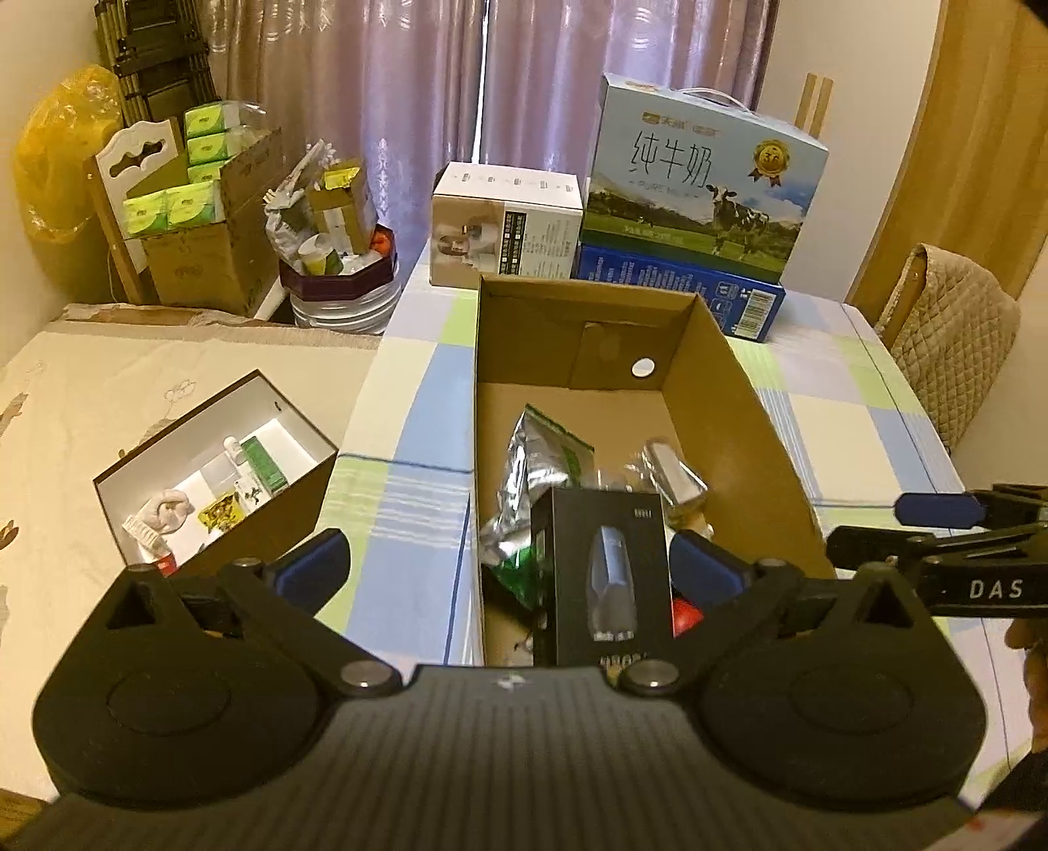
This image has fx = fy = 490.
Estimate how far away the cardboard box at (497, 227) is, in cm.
58.4
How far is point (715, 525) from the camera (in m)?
0.39
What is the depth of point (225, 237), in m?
0.88
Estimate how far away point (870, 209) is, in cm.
65.9
